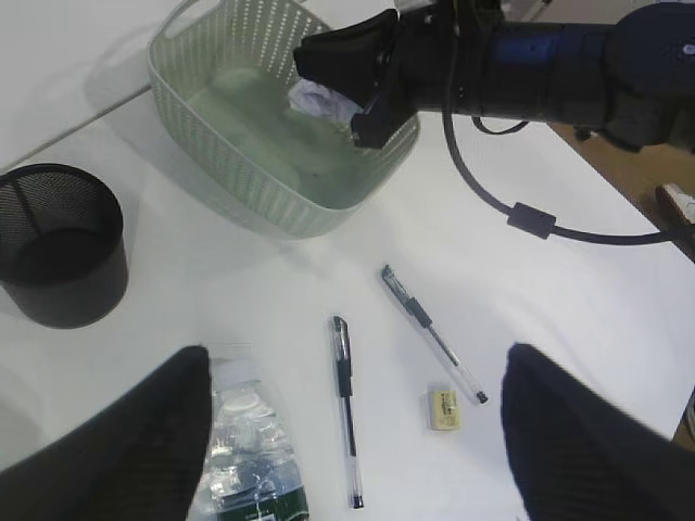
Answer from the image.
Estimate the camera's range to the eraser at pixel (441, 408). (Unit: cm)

The depth is 45.8 centimeters.

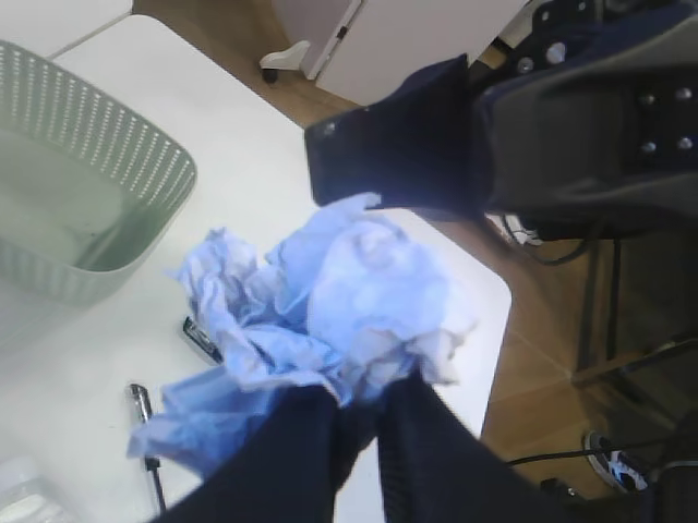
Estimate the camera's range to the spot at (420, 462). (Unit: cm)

The depth is 7.5 centimeters.

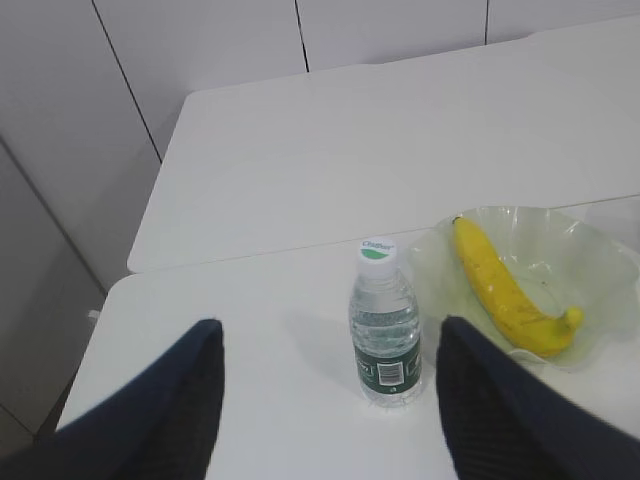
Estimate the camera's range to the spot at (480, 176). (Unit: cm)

The depth is 69.3 centimeters.

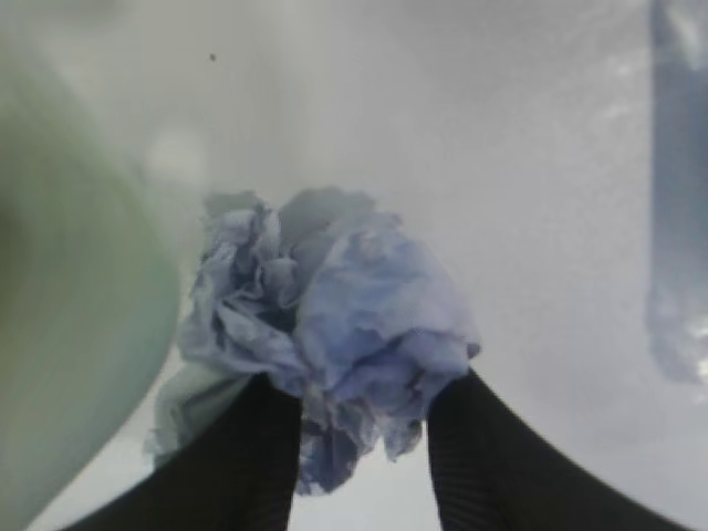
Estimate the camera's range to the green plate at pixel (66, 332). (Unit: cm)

The depth is 12.5 centimeters.

